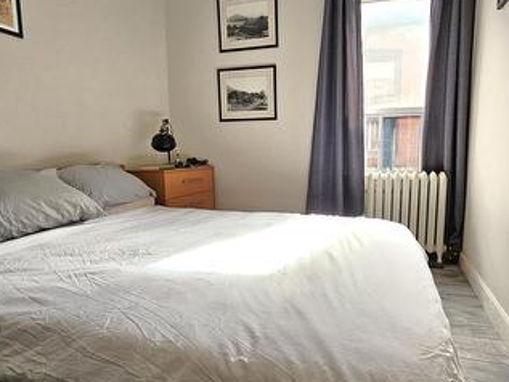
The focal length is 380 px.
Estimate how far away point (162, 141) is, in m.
2.99
